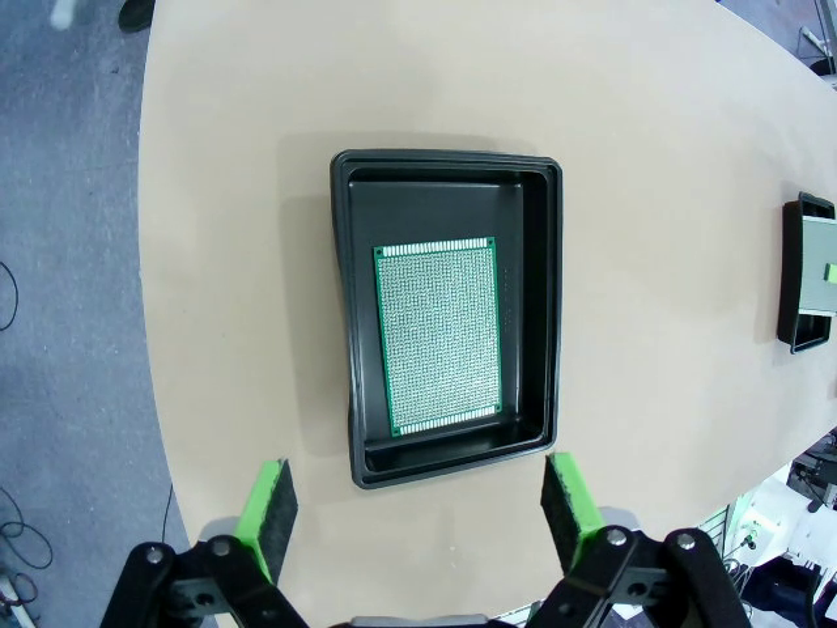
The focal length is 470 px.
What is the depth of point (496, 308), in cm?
30.5
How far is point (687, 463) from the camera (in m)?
0.422
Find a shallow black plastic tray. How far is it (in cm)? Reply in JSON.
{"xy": [394, 196], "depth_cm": 27.0}
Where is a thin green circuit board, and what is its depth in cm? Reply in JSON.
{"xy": [437, 287], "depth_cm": 28.8}
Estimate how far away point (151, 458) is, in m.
1.041
